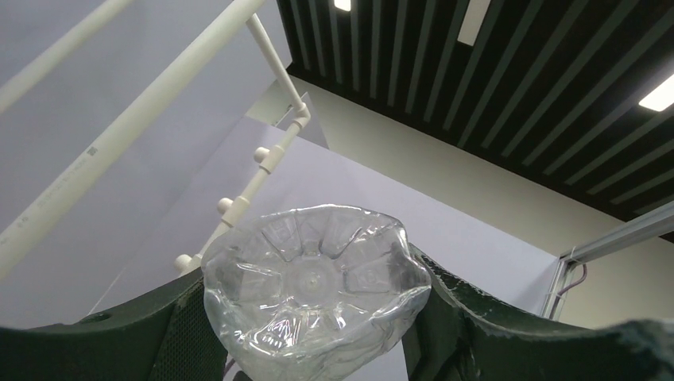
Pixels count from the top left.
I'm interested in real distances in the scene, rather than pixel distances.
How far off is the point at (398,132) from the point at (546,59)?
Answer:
1.256 m.
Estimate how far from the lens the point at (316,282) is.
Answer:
0.116 m.
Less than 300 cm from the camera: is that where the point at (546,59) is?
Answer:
Yes.
